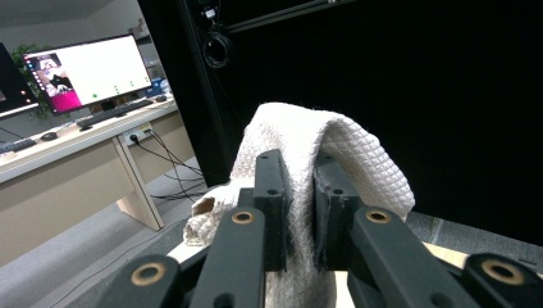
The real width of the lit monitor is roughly 34.7 centimeters.
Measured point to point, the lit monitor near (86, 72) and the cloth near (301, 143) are 202.9 centimeters apart.
